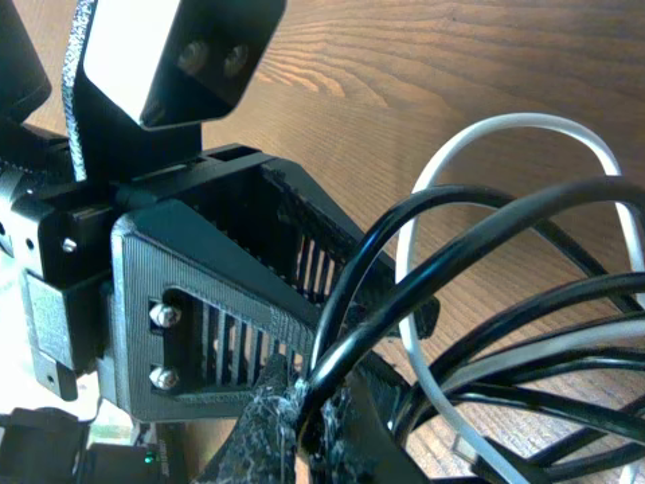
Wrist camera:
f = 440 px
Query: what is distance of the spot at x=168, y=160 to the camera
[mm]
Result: 143
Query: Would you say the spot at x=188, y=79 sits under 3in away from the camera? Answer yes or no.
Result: No.
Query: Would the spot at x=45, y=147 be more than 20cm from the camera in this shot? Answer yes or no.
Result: No.
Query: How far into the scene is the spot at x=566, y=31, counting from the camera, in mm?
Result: 227
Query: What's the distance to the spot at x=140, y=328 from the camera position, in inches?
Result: 4.2
